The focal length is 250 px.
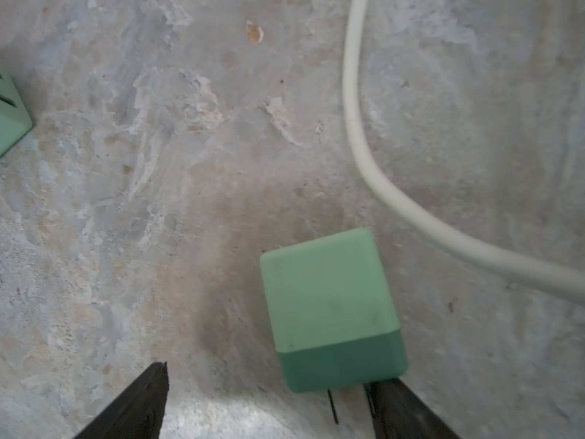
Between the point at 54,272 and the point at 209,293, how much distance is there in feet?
0.286

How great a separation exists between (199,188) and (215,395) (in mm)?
90

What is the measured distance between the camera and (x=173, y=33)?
124mm

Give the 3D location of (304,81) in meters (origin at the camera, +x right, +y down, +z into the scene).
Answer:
(0.004, -0.058, 0.118)

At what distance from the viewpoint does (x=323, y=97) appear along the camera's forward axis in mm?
117

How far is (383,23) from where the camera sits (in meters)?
0.119

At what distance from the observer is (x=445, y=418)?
101 millimetres

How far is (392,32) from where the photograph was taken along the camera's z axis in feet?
0.388

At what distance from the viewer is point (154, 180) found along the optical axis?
0.116 meters

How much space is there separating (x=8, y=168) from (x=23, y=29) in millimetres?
74

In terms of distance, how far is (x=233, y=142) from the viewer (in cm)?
11.7

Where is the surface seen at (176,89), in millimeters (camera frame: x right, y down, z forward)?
(-58, -61, 121)

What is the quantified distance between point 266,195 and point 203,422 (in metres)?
0.101

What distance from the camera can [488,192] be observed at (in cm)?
10.9
